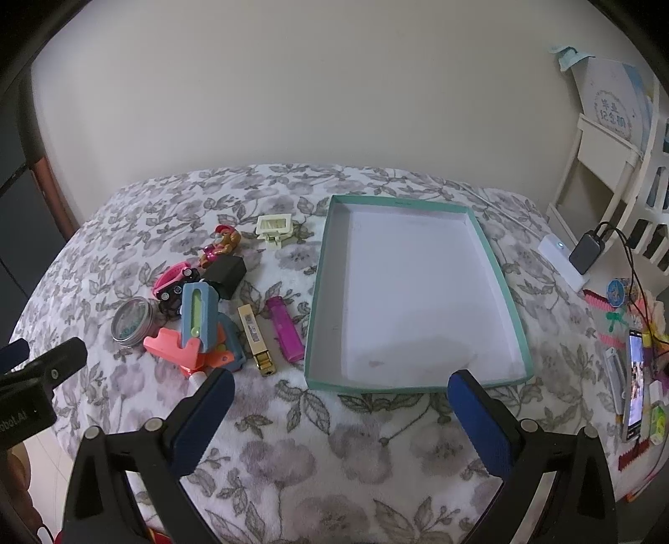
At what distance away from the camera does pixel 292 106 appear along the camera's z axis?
17.97 inches

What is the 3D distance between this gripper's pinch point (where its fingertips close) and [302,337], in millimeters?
144

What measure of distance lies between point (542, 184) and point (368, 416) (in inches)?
26.38

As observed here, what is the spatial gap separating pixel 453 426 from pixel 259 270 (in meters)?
0.294

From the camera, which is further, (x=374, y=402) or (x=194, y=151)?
(x=194, y=151)

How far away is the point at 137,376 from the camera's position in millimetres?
227

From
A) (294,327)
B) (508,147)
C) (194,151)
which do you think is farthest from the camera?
(194,151)

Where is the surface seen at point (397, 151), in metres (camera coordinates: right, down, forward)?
(0.131, -0.320, 0.501)

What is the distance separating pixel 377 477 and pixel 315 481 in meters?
0.052

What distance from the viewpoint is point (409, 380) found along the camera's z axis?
0.234m

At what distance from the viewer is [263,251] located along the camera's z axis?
35.2cm

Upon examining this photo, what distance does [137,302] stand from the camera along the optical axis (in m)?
0.262

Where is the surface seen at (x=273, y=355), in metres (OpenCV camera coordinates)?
(-0.067, 0.062, 0.255)

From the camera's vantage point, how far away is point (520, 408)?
0.205m

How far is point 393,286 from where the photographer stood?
305mm

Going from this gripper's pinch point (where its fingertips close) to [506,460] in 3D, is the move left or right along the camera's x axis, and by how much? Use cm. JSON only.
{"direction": "right", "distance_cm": 5.0}

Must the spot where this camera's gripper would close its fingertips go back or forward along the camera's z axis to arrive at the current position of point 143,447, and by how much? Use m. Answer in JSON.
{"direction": "back", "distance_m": 0.080}

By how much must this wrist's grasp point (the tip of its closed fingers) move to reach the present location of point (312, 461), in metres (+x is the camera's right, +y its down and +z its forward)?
(-0.024, 0.108, 0.059)

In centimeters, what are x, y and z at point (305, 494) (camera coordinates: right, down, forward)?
(-2.8, 16.9, 16.8)

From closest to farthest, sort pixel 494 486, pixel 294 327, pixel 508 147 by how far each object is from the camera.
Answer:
pixel 494 486 < pixel 294 327 < pixel 508 147

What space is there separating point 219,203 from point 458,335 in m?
0.469

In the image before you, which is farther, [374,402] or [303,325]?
[303,325]

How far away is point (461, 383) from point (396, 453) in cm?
14.2

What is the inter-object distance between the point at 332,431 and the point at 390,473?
0.216ft

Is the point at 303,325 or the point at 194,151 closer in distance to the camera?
the point at 303,325

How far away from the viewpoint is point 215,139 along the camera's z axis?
20.78 inches

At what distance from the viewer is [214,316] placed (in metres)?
0.228
